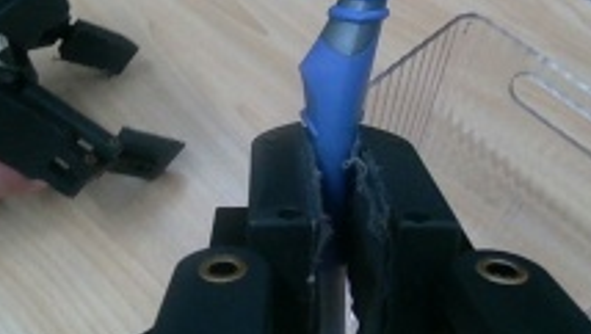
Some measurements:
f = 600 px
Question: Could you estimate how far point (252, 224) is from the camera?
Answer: 77 mm

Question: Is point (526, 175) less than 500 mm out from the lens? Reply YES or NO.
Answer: YES

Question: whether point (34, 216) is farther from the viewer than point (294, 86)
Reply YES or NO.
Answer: NO

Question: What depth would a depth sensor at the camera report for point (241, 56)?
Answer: 371 mm

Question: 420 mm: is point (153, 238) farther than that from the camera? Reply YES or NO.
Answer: NO

